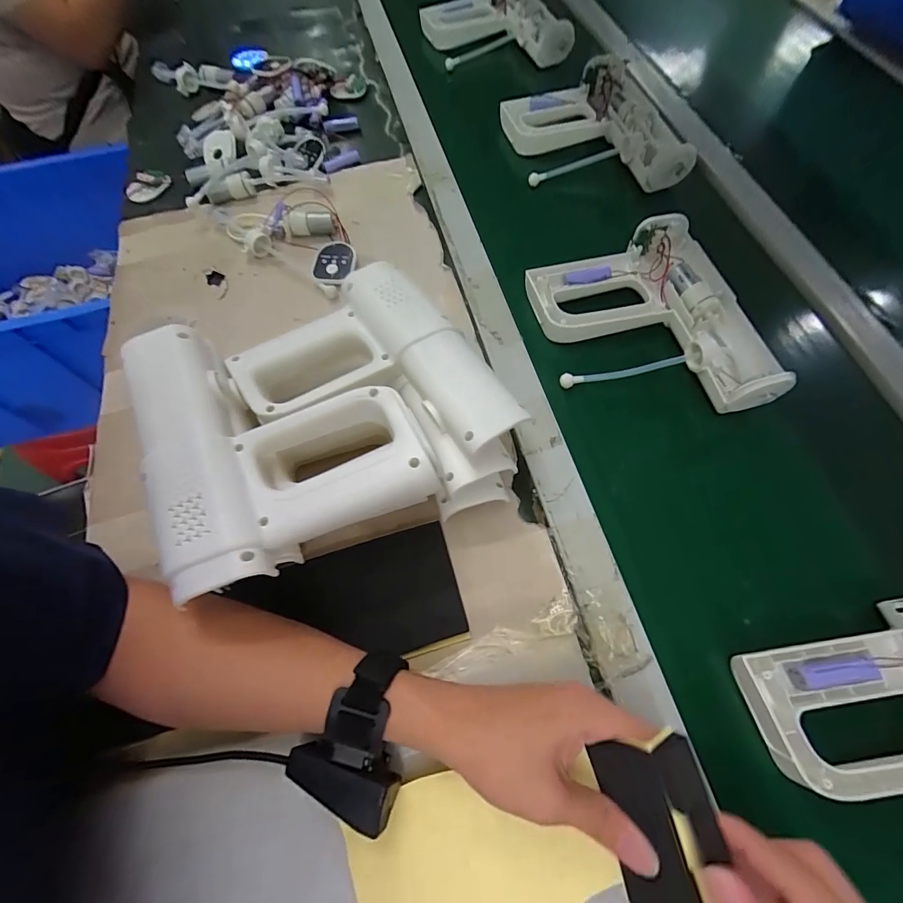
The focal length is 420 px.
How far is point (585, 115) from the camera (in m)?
0.511
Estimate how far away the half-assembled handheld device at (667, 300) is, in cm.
40.9
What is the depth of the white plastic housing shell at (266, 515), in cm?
30.4
